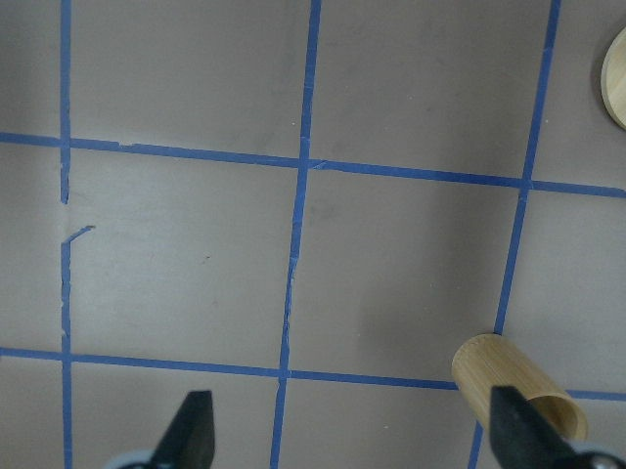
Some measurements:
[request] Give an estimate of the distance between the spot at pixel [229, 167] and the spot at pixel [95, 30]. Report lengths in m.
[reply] ~0.185 m
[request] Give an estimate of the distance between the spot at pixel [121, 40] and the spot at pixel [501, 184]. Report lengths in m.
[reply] ~0.414 m
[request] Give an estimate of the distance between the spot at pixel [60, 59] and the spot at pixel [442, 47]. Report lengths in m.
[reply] ~0.381 m
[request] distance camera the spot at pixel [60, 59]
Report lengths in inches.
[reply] ~17.7 in
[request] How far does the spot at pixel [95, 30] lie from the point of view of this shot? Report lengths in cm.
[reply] ~44.6 cm
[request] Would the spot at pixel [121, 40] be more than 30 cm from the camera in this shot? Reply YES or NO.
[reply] YES
